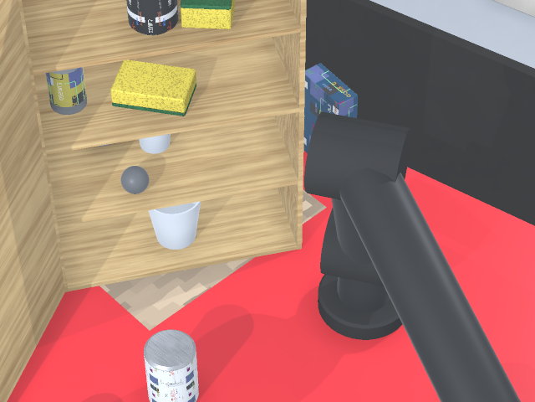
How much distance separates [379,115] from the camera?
2697 millimetres

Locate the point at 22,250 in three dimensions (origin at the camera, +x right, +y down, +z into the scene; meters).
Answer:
(-0.347, 0.070, 2.036)

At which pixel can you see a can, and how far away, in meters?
(171, 367), 2.013 meters

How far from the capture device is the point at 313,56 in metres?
2.702

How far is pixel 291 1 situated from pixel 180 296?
514 millimetres

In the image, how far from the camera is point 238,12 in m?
2.009

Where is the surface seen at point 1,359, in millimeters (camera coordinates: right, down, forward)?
(-379, 225, 2047)

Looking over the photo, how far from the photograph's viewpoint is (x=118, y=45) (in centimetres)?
196.1

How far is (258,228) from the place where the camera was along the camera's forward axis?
233.5cm

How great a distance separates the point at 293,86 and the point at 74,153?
1.240 feet

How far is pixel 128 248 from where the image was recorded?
2306 millimetres

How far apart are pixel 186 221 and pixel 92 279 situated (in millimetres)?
175

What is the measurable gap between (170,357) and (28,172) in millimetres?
326

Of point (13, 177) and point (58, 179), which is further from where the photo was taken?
point (58, 179)

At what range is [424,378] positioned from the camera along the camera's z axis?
83.98 inches

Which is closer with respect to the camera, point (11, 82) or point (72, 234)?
point (11, 82)

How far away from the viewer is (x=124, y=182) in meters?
2.158

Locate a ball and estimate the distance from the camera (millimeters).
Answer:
(135, 179), 2151 millimeters
